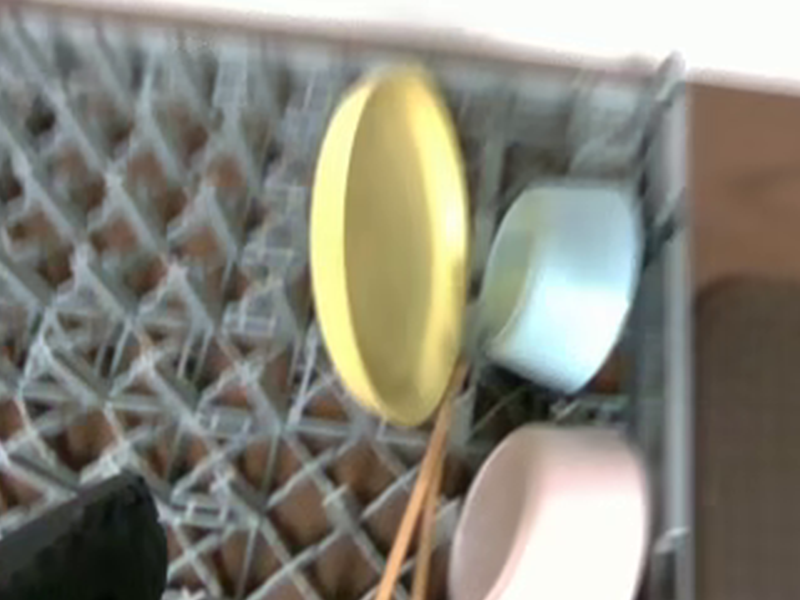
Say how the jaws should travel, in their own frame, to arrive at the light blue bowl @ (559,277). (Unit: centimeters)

Go 3.3 cm to the right, 12.2 cm down and 28.2 cm forward.

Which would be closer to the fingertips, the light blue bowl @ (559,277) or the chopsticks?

the light blue bowl

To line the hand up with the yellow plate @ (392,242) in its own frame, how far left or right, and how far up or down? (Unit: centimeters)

In gripper coordinates, pointing the fingers straight at the yellow plate @ (392,242) calls for a shift of 5.4 cm to the left and 12.1 cm down.

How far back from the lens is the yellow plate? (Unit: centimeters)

About 43.4 cm.

